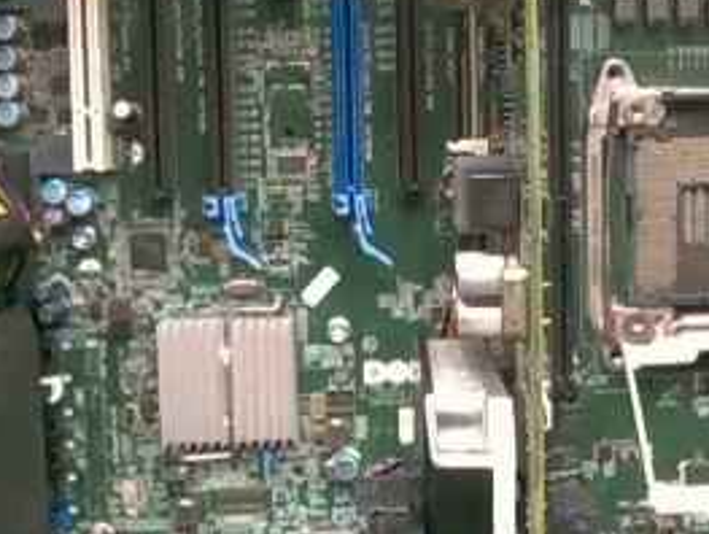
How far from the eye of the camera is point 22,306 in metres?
0.33

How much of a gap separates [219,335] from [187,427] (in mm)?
32

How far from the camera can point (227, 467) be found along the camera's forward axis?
0.36 metres

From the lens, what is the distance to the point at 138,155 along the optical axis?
0.35 meters

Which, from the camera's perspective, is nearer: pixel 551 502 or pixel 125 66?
pixel 551 502

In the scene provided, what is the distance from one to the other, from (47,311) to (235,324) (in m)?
0.06

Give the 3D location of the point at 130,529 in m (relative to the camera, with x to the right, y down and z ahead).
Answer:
(-0.074, 0.087, 0.365)

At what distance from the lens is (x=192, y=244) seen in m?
0.35

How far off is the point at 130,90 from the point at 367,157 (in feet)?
0.26

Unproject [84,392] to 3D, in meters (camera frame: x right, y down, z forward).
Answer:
(-0.089, 0.041, 0.360)

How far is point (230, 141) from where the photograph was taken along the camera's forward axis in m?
0.34

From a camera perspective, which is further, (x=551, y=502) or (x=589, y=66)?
(x=589, y=66)

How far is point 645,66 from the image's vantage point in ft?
1.12

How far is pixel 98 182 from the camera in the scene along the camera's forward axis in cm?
34.9

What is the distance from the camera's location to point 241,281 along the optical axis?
1.155 ft

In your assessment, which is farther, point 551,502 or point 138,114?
point 138,114

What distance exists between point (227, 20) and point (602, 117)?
12.5 centimetres

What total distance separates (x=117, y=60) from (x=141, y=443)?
0.414 feet

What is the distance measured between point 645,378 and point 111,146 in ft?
0.63

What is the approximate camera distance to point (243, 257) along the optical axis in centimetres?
33.7

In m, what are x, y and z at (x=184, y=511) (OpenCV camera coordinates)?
(-0.056, 0.080, 0.362)
